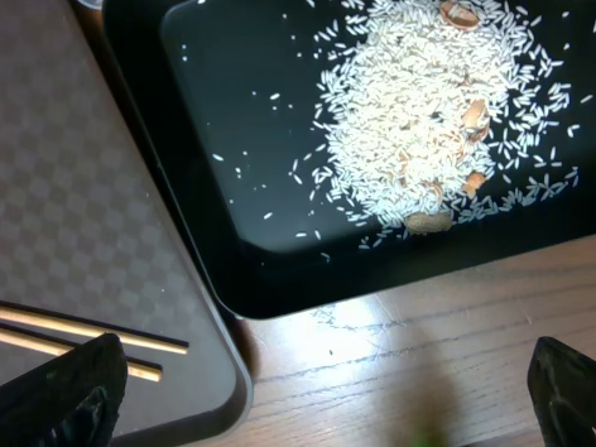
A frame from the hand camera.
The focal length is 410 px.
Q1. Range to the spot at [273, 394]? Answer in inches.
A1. 12.0 inches

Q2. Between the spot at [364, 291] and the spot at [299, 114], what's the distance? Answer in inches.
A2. 4.3 inches

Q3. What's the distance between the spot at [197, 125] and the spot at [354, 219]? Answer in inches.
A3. 4.3 inches

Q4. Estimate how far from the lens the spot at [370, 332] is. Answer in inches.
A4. 11.0 inches

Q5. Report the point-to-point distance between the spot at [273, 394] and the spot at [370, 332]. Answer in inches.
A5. 3.5 inches

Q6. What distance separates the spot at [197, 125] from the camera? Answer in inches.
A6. 9.7 inches

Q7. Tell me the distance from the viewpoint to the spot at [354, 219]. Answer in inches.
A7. 10.0 inches

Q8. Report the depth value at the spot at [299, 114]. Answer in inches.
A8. 9.4 inches

